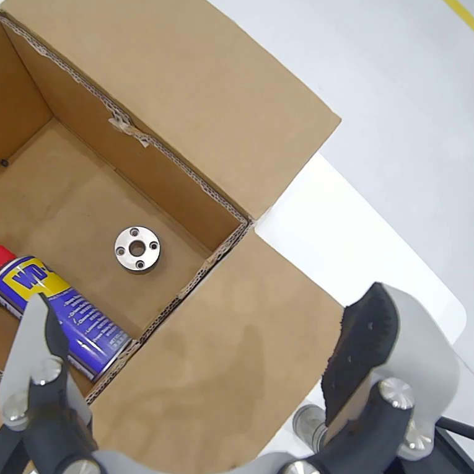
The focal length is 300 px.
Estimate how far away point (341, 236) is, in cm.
44.2
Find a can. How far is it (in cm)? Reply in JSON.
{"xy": [95, 337], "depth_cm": 32.4}
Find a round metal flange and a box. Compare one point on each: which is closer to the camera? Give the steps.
Round metal flange: pixel (136, 246), depth: about 38.7 cm
Box: pixel (95, 106), depth: about 27.5 cm
Compare the depths: 27.5 < 38.7
Closer: box
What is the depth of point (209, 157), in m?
0.252
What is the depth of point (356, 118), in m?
1.240
